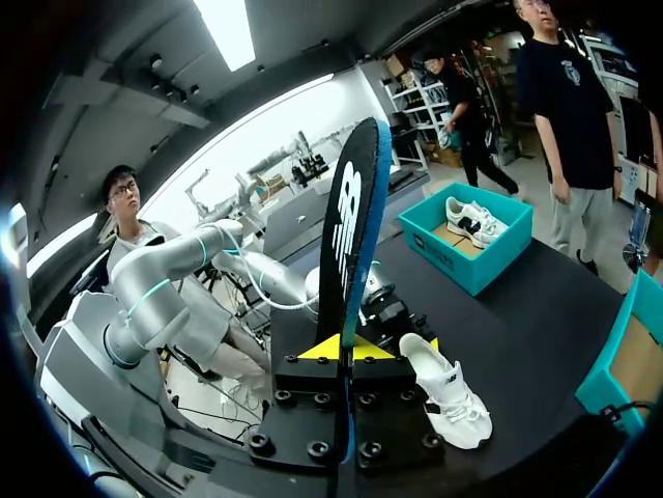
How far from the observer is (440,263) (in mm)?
622

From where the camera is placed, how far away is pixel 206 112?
10.435 ft

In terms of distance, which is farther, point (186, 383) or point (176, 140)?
point (176, 140)

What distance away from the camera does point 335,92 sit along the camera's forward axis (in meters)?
3.753

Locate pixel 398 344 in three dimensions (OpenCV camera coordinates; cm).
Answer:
(11.9, 21.0, 47.2)

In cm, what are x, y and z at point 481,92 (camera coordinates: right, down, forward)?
(182.6, -222.5, 192.5)

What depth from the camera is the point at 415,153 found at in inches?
141.34

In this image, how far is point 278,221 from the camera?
2.077 meters

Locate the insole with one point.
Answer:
(347, 228)

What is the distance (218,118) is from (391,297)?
198.79 inches

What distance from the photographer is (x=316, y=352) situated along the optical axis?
91 millimetres

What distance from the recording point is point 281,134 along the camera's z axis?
390.4 cm

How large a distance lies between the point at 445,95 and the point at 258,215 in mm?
4139

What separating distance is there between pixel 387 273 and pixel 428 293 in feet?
0.628

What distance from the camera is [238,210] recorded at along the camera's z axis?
1.615m

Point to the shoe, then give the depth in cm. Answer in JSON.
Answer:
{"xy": [445, 394], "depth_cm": 29.3}

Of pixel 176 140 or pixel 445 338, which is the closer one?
pixel 445 338

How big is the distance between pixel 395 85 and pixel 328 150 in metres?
2.319

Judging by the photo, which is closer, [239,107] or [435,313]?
[435,313]
